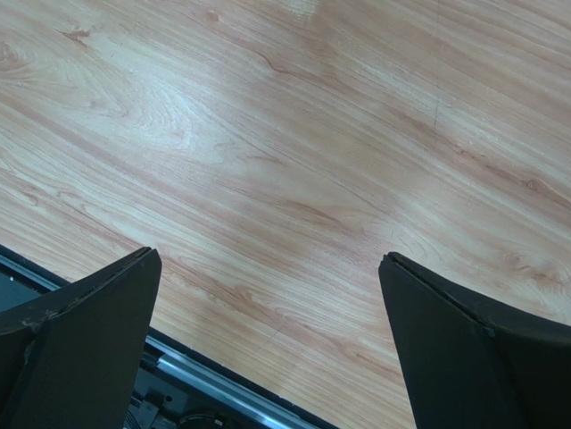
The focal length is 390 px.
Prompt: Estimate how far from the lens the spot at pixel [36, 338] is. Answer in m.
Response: 0.072 m

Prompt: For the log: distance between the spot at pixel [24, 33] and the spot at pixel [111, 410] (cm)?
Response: 32.2 cm

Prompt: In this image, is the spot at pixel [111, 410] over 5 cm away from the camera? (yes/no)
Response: Yes

